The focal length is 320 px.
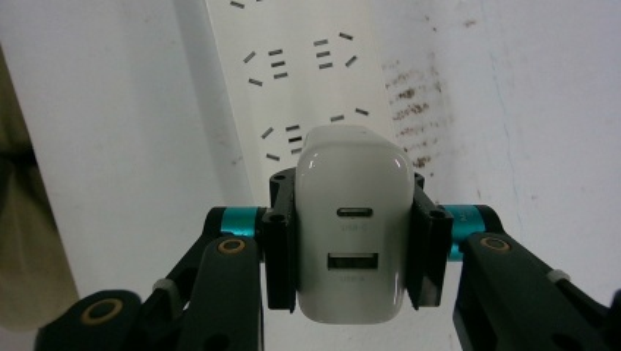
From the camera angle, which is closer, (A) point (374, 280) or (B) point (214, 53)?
(A) point (374, 280)

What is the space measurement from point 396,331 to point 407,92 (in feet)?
0.53

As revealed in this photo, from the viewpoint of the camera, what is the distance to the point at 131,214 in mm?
205

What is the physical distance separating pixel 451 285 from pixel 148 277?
0.20m

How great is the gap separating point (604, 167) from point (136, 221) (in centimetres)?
31.4

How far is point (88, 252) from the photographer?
0.676 ft

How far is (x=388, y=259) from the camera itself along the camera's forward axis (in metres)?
0.09

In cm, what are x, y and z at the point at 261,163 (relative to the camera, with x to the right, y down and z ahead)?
(-2.7, -0.7, 17.7)

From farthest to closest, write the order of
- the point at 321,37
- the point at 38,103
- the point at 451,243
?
the point at 38,103
the point at 321,37
the point at 451,243

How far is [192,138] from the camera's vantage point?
20.2 centimetres

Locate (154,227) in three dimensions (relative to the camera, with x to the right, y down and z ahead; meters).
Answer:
(-0.101, 0.034, 0.206)

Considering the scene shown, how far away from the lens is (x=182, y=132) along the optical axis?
0.20 m

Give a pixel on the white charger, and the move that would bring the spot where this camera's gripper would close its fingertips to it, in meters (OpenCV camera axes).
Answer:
[353, 231], offset (0.003, 0.008, -0.028)

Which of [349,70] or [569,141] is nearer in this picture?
[349,70]

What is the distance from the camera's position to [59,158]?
20.0cm

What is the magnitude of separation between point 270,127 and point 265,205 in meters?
0.04

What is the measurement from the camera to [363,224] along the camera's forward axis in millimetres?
84

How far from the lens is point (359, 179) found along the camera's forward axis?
0.08 metres
